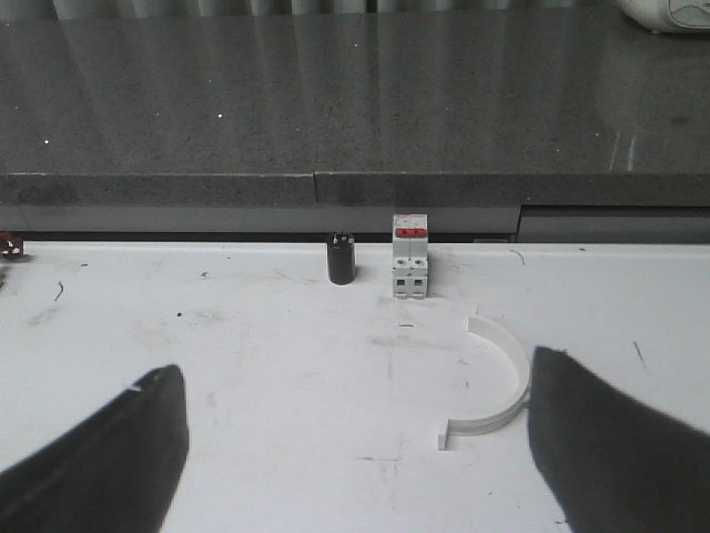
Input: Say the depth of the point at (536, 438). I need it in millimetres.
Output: 117mm
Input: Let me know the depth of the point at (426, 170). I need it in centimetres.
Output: 58.0cm
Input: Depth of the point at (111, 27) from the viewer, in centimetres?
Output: 107.0cm
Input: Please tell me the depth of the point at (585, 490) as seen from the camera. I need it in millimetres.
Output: 96mm
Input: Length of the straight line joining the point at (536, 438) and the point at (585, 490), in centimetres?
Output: 2.1cm
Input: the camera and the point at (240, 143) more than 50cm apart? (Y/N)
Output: Y
